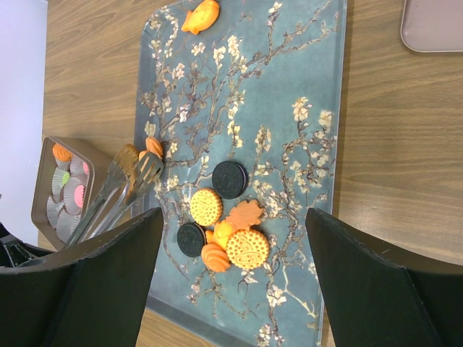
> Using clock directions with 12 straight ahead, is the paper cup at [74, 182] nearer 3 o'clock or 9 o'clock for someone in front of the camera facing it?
3 o'clock
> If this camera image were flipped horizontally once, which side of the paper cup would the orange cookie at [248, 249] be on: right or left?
left
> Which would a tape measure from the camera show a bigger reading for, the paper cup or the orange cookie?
the paper cup
